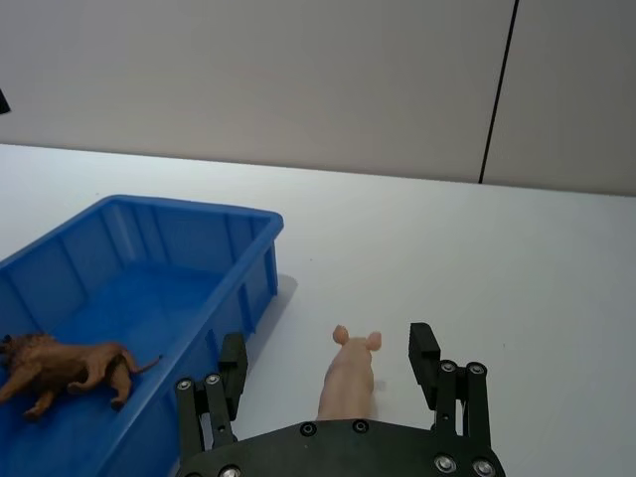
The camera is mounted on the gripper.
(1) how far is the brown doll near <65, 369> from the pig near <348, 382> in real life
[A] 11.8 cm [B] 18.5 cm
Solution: [B] 18.5 cm
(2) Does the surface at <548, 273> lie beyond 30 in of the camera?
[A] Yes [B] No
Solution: [B] No
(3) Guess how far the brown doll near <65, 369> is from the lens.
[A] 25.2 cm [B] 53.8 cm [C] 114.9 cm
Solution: [A] 25.2 cm
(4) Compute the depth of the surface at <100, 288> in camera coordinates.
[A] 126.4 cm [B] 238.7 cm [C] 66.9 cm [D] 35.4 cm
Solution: [D] 35.4 cm
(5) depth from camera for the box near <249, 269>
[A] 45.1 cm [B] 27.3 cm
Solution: [B] 27.3 cm
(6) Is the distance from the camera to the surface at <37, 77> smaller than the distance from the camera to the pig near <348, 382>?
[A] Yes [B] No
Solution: [B] No
